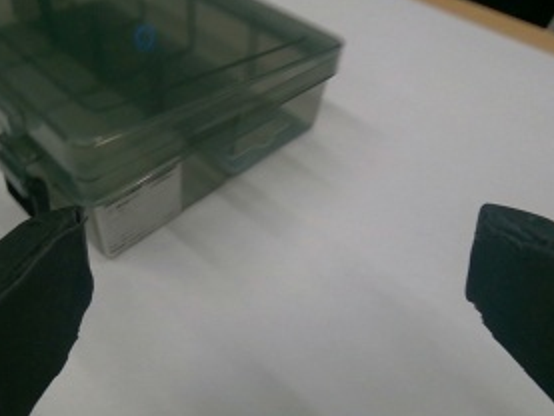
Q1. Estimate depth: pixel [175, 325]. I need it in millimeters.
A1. 143 mm.

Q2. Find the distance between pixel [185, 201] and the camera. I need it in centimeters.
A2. 16.9 cm.

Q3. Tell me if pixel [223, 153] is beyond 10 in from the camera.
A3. No.

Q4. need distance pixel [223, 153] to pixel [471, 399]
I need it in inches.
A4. 4.6 in.

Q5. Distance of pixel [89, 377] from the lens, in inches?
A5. 5.0 in.

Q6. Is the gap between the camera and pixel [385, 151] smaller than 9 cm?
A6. No.

